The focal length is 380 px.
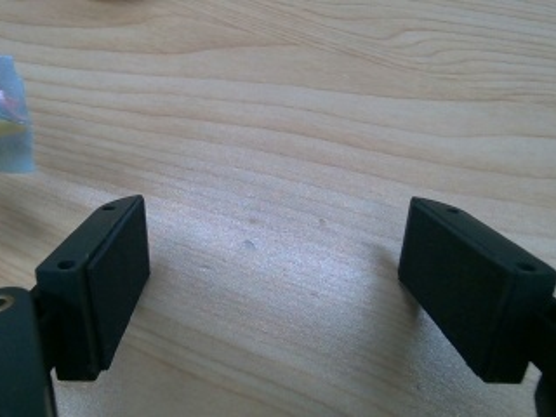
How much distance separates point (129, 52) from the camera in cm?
14.0

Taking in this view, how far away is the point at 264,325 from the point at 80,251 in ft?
0.166

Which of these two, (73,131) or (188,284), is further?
(73,131)

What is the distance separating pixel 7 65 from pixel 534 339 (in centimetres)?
12.3

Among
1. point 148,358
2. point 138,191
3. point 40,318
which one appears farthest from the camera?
point 138,191

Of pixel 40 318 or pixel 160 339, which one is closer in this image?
pixel 40 318

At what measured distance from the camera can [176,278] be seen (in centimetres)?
10.0

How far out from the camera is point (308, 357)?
0.307 ft

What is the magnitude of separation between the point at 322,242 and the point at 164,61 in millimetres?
91

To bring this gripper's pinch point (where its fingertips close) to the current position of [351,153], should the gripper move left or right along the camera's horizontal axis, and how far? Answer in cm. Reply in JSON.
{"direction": "right", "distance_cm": 2.5}

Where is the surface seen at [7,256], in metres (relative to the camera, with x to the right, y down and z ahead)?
(-0.076, 0.013, 0.099)

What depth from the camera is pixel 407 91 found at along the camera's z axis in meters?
0.140

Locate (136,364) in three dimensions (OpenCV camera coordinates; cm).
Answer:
(-3.5, 3.8, 8.9)

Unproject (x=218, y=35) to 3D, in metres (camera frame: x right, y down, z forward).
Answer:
(-0.024, -0.069, 0.148)

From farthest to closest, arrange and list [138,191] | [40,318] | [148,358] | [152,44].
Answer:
[152,44] → [138,191] → [148,358] → [40,318]

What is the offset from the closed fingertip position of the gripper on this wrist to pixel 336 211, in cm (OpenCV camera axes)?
(1.8, -0.6, 0.1)

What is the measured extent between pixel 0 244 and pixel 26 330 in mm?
66

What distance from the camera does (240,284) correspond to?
101 millimetres

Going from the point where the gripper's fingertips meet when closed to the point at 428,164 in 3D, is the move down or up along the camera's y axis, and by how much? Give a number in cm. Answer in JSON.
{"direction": "up", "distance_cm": 2.1}

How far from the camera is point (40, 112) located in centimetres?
12.4

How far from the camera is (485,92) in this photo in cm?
14.2

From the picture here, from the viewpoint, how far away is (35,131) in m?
0.119

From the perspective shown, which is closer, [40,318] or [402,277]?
[40,318]

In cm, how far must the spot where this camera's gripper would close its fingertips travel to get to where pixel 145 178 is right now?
4.3

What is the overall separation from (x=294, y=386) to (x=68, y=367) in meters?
0.051

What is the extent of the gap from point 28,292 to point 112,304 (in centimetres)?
1.5

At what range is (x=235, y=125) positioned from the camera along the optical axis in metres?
0.127
